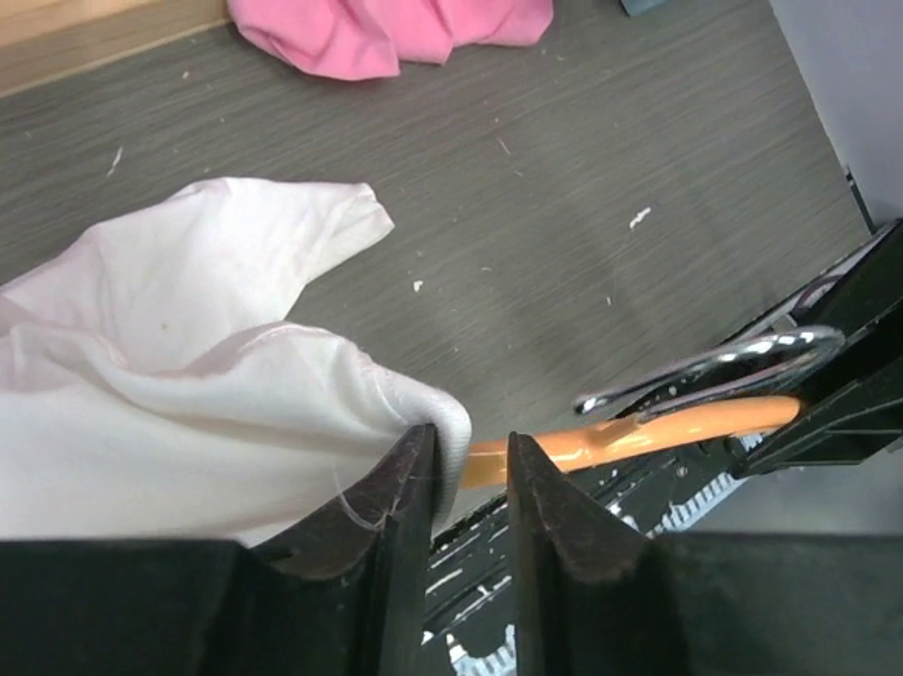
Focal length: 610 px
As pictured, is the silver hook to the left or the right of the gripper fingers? Right
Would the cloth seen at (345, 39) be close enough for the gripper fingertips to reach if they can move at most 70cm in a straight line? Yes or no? Yes
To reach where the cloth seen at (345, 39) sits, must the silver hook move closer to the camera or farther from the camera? Farther
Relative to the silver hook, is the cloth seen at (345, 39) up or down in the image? Up
